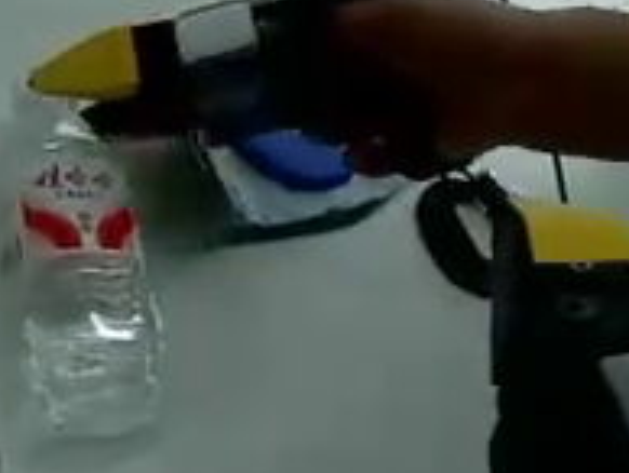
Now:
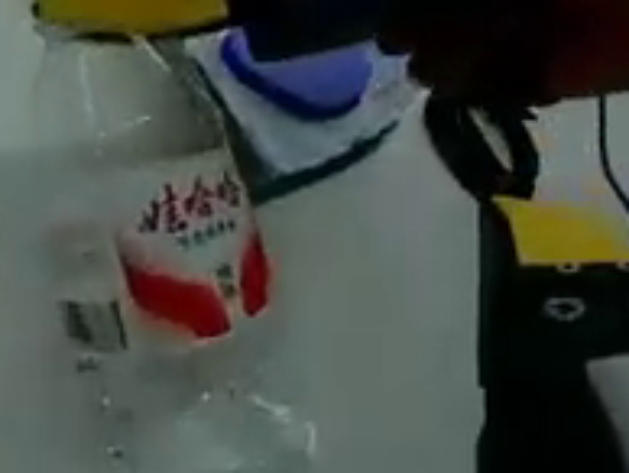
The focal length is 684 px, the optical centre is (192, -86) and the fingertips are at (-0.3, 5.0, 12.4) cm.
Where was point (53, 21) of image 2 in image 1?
[45, 92]
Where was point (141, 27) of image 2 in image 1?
[91, 97]
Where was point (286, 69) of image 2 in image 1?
[282, 144]
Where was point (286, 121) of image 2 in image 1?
[270, 186]
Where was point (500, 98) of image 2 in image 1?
[414, 162]
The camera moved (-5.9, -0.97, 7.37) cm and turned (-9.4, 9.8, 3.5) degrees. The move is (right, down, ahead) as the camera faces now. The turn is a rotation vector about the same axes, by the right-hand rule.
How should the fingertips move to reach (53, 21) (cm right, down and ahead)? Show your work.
Match in image 1: (45, 92)
Lens distortion: small
With the camera's turn undone = (45, 92) rotated by (9.4, -9.8, -3.5) degrees = (-69, -6)
Disparity in x = -69 - 53 = -122 px
Pixels from centre = -69 - 192 = -261 px
Depth = (focal length · move right - pixels from centre · move ahead) / disparity = (684 · (-5.9) - (-261) · 7.37) / (-122) = (-4035.6 - (-1923.57)) / (-122) = -2112.03 / (-122) = 17.3 cm
Right of the camera = (x - centre x) · depth / focal length = (53 - 192) · 17.3 / 684 = -3.5 cm
Down from the camera = (y - centre y) · depth / focal length = (21 - (-86)) · 17.3 / 684 = 2.7 cm
From the fingertips = (right, down, depth) - fingertips = (-3.5, 2.7, 17.3) - (-0.3, 5.0, 12.4) = (-3.2, -2.3, 4.9) cm
Between the fingers? no
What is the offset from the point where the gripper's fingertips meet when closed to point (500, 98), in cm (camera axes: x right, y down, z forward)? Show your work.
Match in image 1: (414, 162)
Lens distortion: large, but it has little effect on this depth
With the camera's turn undone = (414, 162) rotated by (9.4, -9.8, -3.5) degrees = (294, 25)
Disparity in x = 294 - 500 = -206 px
Pixels from centre = 294 - 192 = 102 px
Depth = (focal length · move right - pixels from centre · move ahead) / disparity = (684 · (-5.9) - 102 · 7.37) / (-206) = (-4035.6 - 751.74) / (-206) = -4787.34 / (-206) = 23.2 cm
Right of the camera ≈ 11.6 cm
Down from the camera ≈ 7.0 cm
From the fingertips = (right, down, depth) - fingertips = (11.6, 7.0, 23.2) - (-0.3, 5.0, 12.4) = (11.9, 2.0, 10.8) cm
Between the fingers? no
